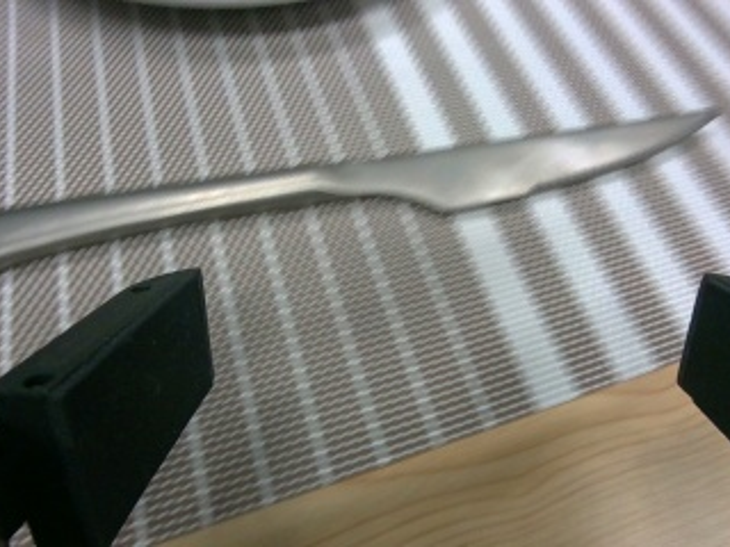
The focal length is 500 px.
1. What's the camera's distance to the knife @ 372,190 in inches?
The picture puts the knife @ 372,190 at a depth of 5.4 in.
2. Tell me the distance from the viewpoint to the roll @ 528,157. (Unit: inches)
I'd need a view that shows the roll, and this one doesn't.
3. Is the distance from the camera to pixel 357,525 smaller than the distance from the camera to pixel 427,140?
yes
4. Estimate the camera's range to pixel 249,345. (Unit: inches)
The scene depth at pixel 249,345 is 4.8 in.
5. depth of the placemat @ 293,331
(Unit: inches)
The estimated depth of the placemat @ 293,331 from the camera is 4.8 in.
